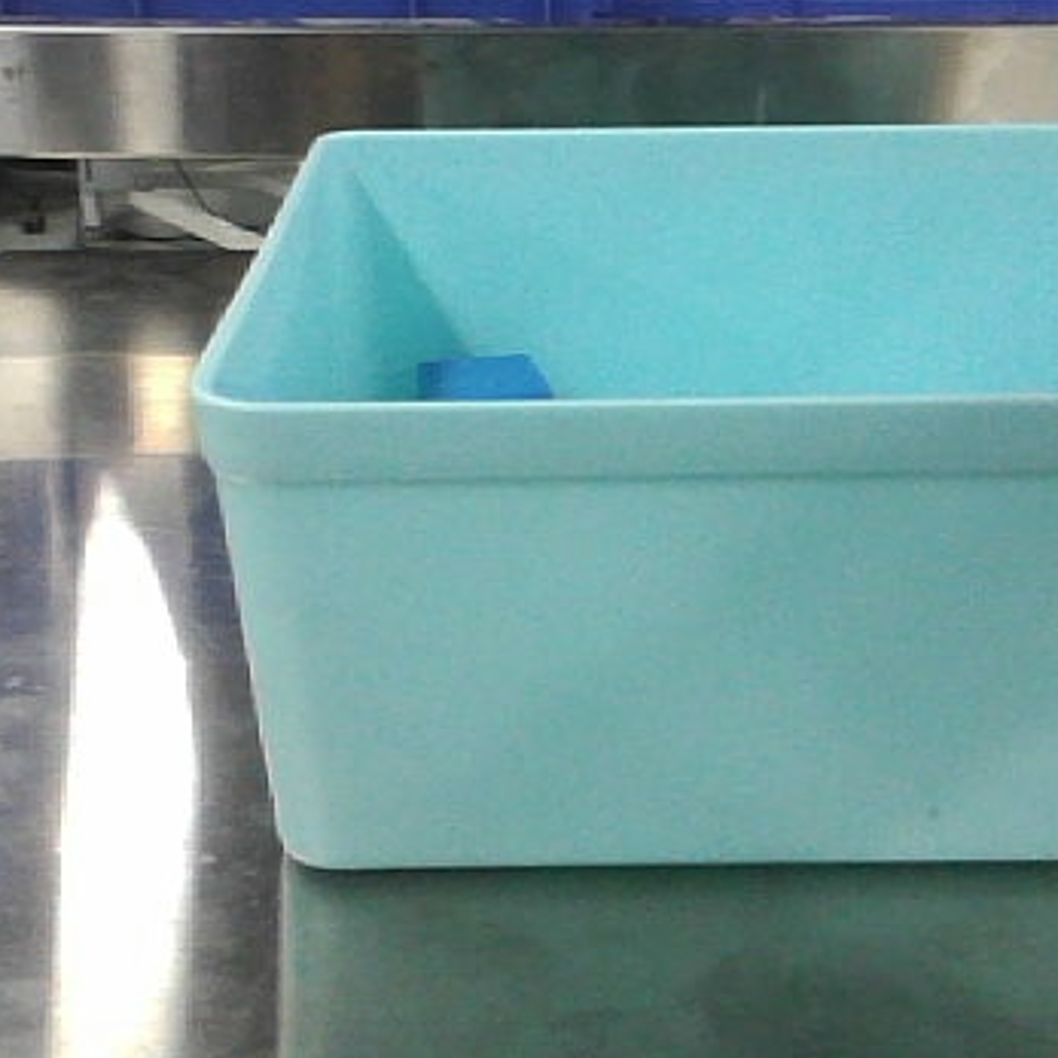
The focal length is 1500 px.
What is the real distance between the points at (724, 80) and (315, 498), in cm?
48.8
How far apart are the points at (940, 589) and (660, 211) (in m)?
0.232
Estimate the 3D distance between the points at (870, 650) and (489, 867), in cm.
8.4
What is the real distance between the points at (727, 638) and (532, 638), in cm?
3.5
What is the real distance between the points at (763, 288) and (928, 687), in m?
0.226
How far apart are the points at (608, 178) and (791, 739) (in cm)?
24.1
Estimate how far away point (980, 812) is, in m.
0.286
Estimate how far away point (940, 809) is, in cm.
28.6
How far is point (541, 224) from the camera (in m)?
0.472
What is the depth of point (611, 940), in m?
0.296
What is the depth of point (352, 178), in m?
0.464
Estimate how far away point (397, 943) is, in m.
0.295
